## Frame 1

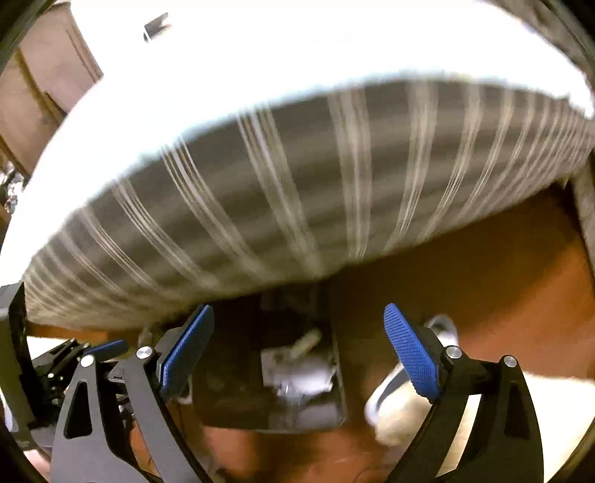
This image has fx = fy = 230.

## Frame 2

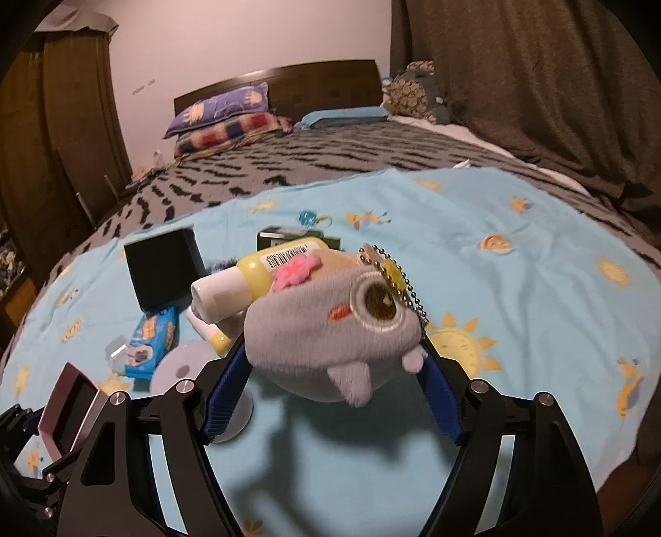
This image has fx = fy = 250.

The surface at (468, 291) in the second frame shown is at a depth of 18.1 cm.
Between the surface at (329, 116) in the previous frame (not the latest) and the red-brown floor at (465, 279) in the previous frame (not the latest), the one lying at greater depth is the red-brown floor at (465, 279) in the previous frame (not the latest).
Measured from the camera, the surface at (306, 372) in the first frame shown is 38.1 cm away.
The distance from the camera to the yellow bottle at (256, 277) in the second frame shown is 12.5 cm.
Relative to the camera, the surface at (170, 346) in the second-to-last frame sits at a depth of 7.3 cm.
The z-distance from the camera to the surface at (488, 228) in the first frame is 44.4 cm.
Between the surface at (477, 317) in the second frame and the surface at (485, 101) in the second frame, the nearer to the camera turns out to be the surface at (477, 317) in the second frame.
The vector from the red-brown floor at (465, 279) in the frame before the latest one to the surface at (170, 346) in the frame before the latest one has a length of 55.1 cm.
